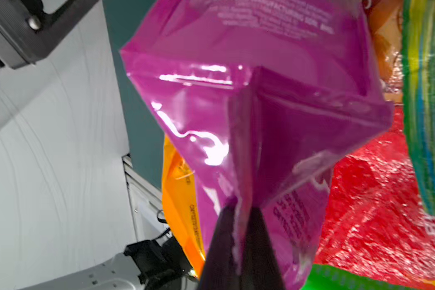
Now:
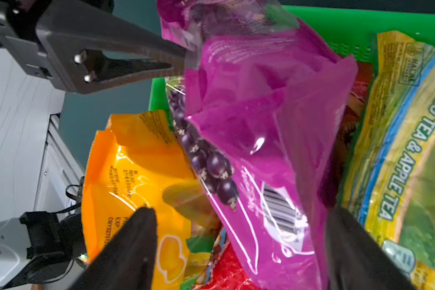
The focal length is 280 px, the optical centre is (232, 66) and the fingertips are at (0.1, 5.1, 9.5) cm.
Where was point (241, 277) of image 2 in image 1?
[342, 230]
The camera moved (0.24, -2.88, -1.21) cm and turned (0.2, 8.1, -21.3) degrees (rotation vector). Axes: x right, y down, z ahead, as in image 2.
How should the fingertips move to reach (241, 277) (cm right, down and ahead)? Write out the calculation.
In image 1: (342, 230)
Lens distortion: small, but non-square pixels can throw off triangulation
Estimated depth ≈ 19.3 cm
Right of the camera ≈ 0.6 cm
Down from the camera ≈ 13.6 cm
Offset = (right, down, depth) - fingertips = (0.6, 13.6, 19.3) - (0.1, 5.1, 9.5) = (0.5, 8.5, 9.8) cm
Between the fingers? no
